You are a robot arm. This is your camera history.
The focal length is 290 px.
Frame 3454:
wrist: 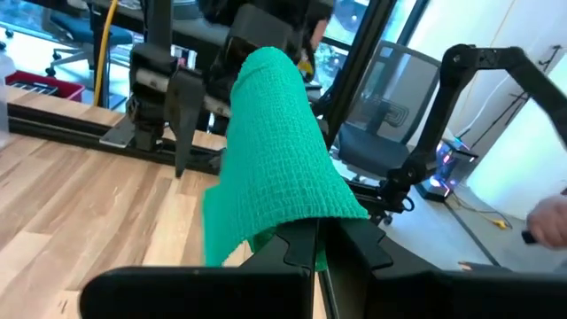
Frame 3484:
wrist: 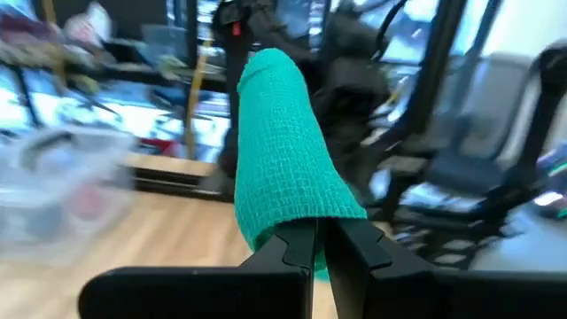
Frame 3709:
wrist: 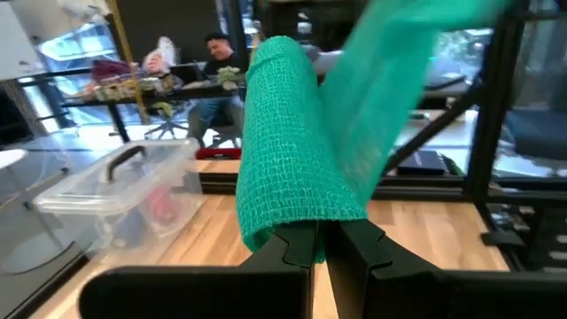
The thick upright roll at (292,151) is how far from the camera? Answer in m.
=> 0.10 m.
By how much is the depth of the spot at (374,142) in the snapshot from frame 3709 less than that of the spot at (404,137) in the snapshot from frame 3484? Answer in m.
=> 0.46 m.
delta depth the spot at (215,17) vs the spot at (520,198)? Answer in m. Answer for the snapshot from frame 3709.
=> 2.63 m.
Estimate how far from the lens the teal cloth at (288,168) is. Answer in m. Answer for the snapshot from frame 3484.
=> 0.09 m.
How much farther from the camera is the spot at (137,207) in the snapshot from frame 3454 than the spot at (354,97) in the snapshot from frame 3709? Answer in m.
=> 0.38 m.
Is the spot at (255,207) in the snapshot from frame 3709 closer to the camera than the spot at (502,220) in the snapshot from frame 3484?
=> Yes.
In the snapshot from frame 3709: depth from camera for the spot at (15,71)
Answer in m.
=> 3.72 m.
